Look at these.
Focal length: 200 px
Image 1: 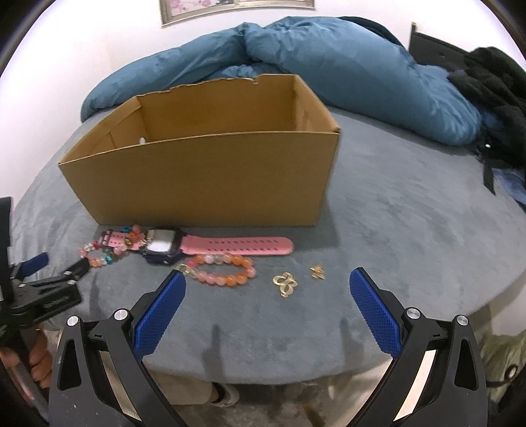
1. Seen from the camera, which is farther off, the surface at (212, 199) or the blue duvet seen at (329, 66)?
the blue duvet seen at (329, 66)
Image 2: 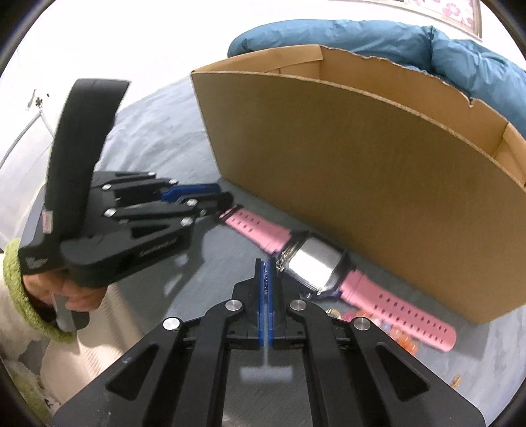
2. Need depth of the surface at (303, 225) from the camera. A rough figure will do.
16 cm
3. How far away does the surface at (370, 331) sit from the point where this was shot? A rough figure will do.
6 cm
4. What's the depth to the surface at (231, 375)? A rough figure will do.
10 cm
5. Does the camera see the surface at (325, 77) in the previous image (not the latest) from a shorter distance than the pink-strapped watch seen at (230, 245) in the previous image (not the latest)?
nope
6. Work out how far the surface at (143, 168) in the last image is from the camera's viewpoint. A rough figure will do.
22 cm
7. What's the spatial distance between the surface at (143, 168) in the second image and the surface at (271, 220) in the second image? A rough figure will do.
18 cm
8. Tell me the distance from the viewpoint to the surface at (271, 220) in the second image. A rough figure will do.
17 cm
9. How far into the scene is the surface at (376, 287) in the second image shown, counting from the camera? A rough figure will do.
12 cm
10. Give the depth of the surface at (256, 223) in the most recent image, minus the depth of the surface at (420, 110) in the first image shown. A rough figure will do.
-12 cm
